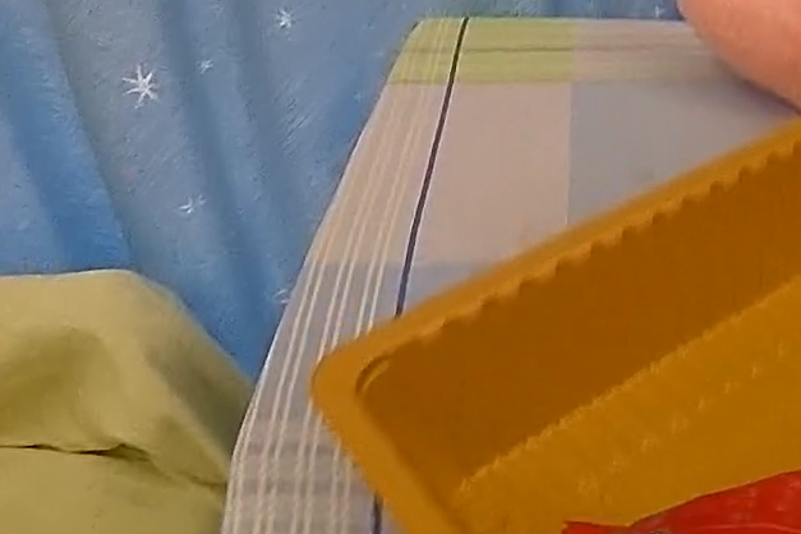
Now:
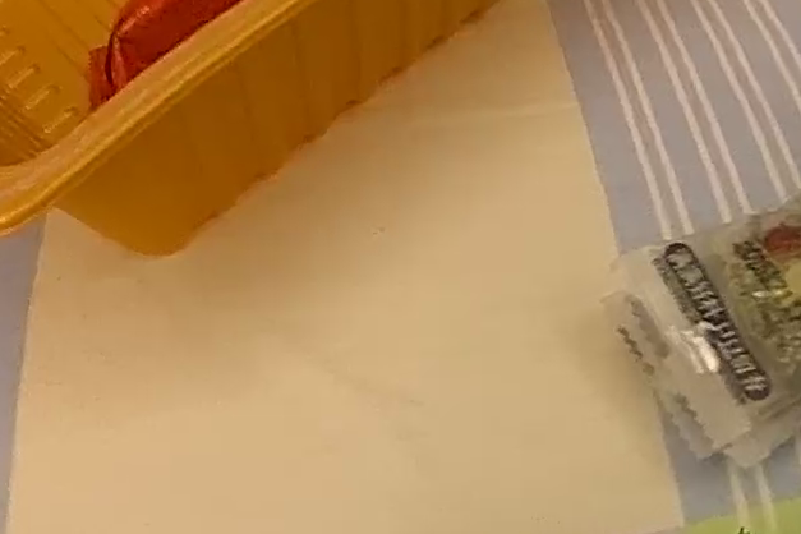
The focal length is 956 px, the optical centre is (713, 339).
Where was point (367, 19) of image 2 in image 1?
out of view
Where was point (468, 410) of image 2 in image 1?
out of view
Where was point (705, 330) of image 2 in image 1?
out of view
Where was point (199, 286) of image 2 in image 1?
out of view
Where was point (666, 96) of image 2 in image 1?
out of view
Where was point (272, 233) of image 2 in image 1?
out of view
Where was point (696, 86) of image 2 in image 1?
out of view
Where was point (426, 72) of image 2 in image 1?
out of view
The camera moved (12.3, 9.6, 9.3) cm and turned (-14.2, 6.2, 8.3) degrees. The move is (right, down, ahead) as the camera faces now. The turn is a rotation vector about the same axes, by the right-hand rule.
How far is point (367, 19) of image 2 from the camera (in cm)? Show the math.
Match in image 1: out of view, so can't triangulate
Estimated depth: about 19.9 cm
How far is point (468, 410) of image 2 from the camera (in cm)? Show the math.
Match in image 1: out of view, so can't triangulate
Estimated depth: about 18.8 cm
